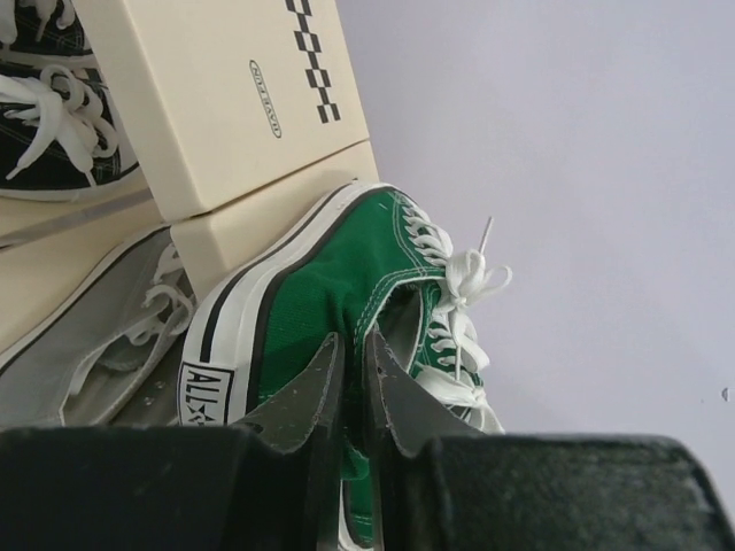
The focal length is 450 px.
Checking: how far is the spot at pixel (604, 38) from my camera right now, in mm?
373
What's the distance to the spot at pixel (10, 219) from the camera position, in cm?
29.9
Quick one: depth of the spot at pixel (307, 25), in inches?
12.2
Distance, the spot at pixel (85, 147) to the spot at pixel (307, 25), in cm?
16.5
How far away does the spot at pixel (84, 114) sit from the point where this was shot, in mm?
299
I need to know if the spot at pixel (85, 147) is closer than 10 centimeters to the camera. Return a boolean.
False
